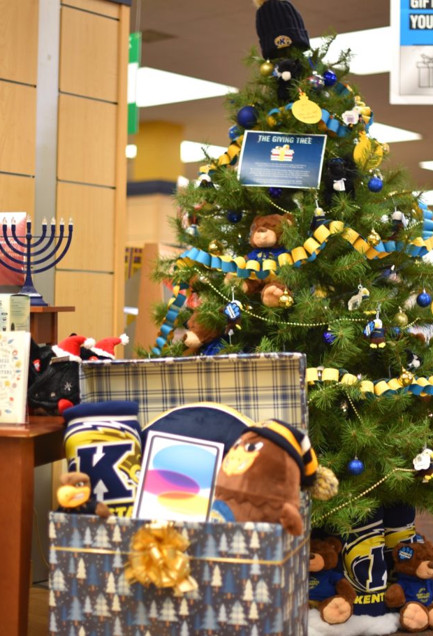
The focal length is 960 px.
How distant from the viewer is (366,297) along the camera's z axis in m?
2.97

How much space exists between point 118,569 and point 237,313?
107 cm

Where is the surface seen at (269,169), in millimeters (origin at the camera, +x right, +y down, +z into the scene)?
(168, -472, 3079)

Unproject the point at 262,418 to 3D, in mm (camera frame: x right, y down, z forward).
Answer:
(110, 243, 2308)

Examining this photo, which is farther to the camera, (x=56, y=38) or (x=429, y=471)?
(x=56, y=38)

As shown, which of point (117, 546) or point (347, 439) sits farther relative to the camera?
point (347, 439)

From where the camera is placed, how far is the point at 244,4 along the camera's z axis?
7.02 m

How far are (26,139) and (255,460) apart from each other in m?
2.03

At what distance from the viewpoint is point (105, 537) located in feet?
6.80

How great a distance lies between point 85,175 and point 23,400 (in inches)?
66.7

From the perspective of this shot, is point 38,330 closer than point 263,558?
No

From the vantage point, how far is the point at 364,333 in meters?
2.91

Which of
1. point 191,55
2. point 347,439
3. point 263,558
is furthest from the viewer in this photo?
point 191,55

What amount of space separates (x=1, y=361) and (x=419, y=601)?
1608 millimetres

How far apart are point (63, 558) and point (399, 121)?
914cm

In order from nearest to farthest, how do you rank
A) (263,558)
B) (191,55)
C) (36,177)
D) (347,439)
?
(263,558), (347,439), (36,177), (191,55)

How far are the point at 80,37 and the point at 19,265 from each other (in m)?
1.25

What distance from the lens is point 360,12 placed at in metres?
7.16

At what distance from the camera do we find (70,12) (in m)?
3.78

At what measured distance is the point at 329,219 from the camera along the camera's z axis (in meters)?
3.03

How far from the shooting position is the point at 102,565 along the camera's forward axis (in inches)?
81.8

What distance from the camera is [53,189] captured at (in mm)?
3737

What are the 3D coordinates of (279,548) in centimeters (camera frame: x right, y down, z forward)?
(13, 48, 199)
